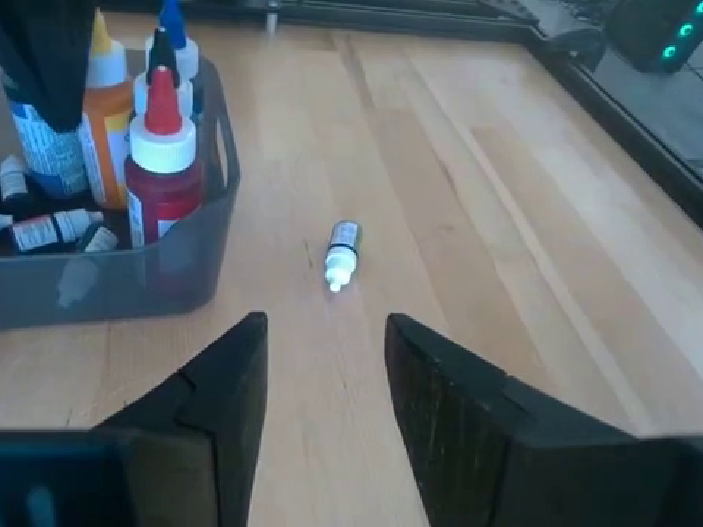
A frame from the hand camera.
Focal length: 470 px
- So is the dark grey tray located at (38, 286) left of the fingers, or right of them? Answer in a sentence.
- In the photo, the dark grey tray located at (38, 286) is found to the left of the gripper.
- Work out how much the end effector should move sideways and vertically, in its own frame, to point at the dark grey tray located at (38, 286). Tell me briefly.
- It's 119 mm left and 26 mm down.
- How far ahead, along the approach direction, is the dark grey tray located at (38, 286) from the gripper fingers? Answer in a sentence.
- The remaining forward travel before the fingers are even with the dark grey tray located at (38, 286) is 92 mm.
